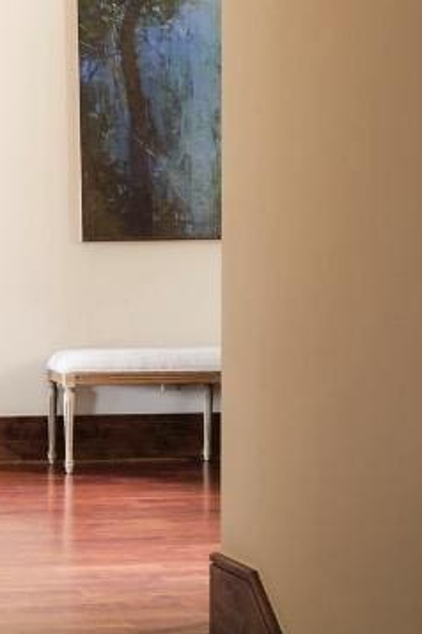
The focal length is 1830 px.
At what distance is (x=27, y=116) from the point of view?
10.3m

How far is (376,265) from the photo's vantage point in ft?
14.2

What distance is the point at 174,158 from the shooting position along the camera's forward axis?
10.4 meters

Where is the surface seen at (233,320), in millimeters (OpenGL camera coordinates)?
(67, -10, -5536)

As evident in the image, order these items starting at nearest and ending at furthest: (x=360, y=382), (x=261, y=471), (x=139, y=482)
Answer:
(x=360, y=382), (x=261, y=471), (x=139, y=482)

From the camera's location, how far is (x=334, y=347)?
463 centimetres

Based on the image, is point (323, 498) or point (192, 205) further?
point (192, 205)

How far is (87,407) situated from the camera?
34.0ft

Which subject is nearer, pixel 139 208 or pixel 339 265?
pixel 339 265

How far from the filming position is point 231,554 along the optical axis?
219 inches

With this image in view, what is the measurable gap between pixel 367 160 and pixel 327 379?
623mm

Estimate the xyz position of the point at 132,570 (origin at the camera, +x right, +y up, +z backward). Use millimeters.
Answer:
(-298, -956, -6950)

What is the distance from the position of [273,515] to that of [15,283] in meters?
5.44

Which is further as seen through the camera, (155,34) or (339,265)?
(155,34)

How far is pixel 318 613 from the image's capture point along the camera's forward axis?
15.7 feet

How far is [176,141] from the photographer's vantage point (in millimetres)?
10407

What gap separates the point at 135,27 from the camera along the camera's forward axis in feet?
34.0

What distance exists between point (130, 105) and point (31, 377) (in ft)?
5.39

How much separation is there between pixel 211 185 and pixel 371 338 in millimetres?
6191

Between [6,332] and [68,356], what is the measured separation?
0.62m

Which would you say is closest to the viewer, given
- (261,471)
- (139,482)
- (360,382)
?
(360,382)

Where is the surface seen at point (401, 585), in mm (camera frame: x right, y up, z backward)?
(435, -610, -4215)

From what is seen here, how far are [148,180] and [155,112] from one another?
0.39 meters
